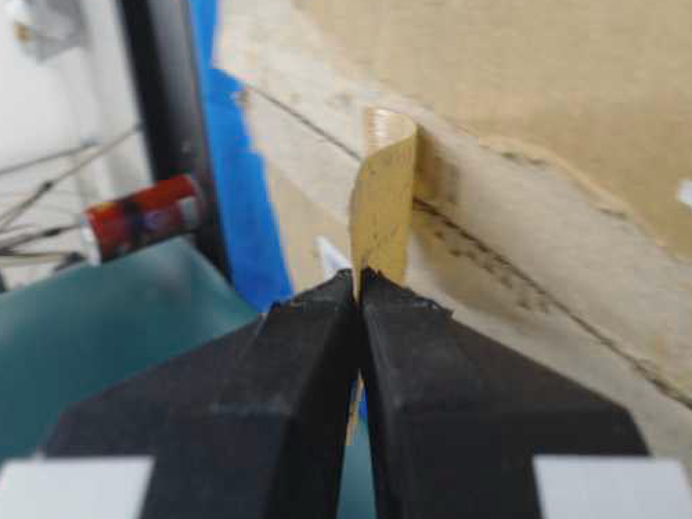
Find a red can. Give the pixel, then the depth in cm. Write "absent" for anything that's not in the picture. column 144, row 213, 80.5 centimetres
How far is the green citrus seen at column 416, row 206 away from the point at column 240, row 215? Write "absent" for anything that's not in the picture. absent
I need to know if the point at column 188, row 271 is closer than 40 centimetres to the camera. no
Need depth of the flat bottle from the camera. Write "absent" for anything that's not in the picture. absent
Looking at this photo, is the point at column 330, row 262 farther from the camera than the point at column 249, row 516? yes
